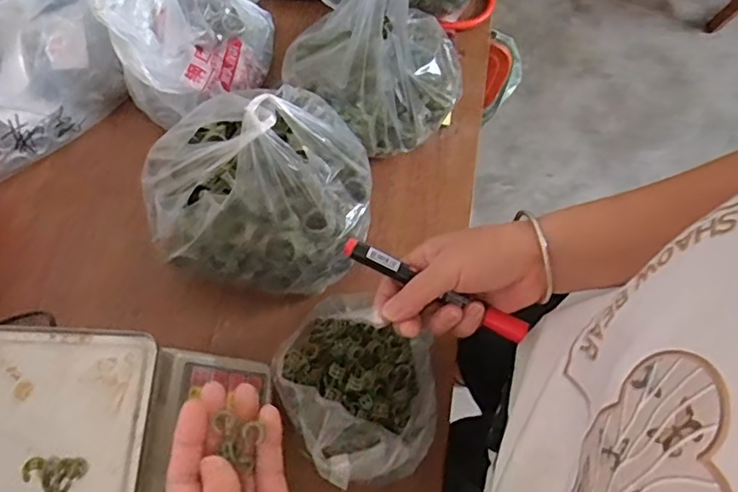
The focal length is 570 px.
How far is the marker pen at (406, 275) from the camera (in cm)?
42.5
